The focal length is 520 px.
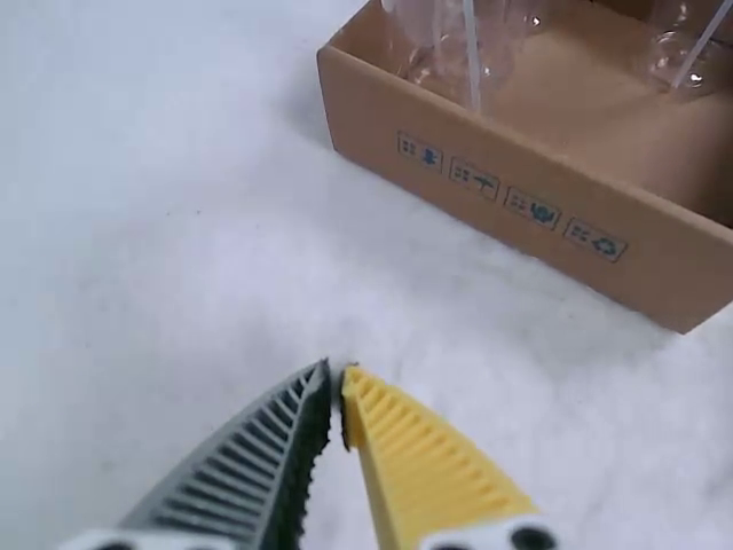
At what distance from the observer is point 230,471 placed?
91 millimetres

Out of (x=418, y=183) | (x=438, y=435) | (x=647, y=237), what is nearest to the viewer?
(x=438, y=435)

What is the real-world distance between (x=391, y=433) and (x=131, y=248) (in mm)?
140

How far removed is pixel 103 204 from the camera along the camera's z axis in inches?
8.22

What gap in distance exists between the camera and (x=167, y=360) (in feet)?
0.579

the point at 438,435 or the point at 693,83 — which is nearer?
the point at 438,435

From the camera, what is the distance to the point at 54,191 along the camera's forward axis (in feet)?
0.698

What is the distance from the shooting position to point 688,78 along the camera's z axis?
0.741 ft

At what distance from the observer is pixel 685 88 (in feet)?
0.735

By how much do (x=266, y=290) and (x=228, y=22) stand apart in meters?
0.154

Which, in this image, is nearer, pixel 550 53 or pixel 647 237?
pixel 647 237

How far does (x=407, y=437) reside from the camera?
0.103 meters

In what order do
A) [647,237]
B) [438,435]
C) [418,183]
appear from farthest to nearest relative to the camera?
1. [418,183]
2. [647,237]
3. [438,435]

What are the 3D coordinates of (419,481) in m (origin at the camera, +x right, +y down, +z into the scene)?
(0.009, 0.036, 0.091)

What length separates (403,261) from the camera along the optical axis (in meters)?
0.191

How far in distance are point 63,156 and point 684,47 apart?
27.8 cm

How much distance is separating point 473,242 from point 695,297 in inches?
2.85

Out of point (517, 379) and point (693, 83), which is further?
point (693, 83)

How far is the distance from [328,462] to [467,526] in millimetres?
85

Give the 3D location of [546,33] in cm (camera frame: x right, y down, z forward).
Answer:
(8.4, -11.3, 24.4)

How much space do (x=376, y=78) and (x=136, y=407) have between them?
5.14 inches

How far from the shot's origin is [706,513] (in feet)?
0.487

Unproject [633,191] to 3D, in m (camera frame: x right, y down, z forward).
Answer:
(0.072, -0.023, 0.141)
